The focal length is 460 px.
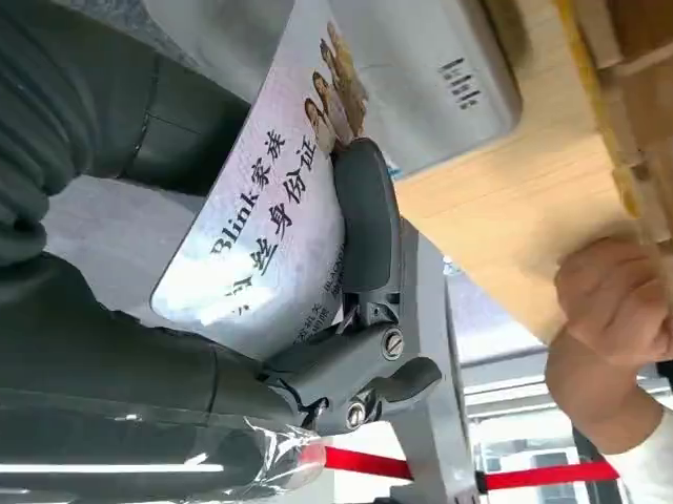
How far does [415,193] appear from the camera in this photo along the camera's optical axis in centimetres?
26.3

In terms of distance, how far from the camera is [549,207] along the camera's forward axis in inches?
10.82

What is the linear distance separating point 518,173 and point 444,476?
106.6 centimetres

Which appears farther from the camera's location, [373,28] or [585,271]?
[585,271]

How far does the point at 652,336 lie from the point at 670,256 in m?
0.195

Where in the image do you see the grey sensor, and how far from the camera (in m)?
[420,75], 0.154 m

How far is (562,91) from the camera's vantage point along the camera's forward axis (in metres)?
0.193

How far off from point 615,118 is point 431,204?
17.3 centimetres

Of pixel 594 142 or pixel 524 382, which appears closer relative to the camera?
pixel 594 142

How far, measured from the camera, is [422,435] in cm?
113.7

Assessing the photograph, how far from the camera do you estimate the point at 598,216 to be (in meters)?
0.284

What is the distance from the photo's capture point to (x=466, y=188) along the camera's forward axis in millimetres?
258

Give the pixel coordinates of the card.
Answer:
(263, 243)

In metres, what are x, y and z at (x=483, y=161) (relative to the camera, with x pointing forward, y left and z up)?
(0.236, -0.077, 0.048)

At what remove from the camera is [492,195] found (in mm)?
263

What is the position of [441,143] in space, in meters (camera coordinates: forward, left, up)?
(0.183, -0.043, 0.044)

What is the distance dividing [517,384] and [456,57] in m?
3.408

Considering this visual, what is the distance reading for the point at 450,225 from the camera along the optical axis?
295mm

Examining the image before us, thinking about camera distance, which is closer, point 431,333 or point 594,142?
point 594,142
